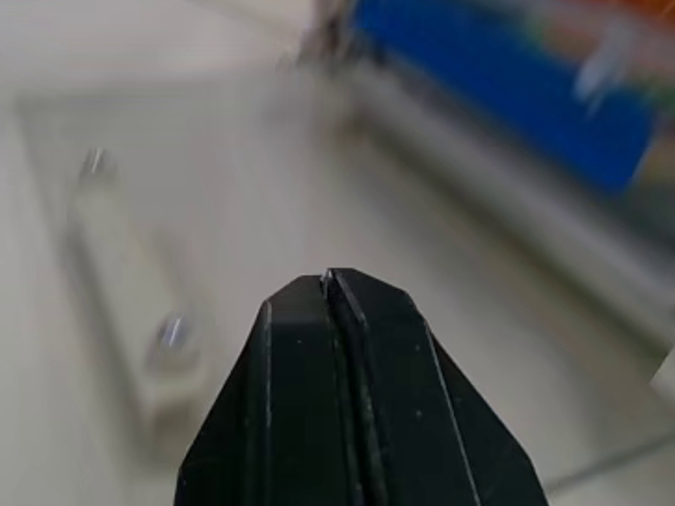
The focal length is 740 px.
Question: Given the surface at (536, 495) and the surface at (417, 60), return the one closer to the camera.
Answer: The surface at (536, 495).

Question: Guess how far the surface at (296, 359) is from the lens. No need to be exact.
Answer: 71mm.

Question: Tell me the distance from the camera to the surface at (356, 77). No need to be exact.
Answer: 316mm.

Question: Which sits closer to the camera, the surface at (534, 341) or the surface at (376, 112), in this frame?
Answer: The surface at (534, 341).

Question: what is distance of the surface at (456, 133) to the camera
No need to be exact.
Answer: 262mm.

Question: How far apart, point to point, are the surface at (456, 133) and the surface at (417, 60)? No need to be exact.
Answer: 30mm.

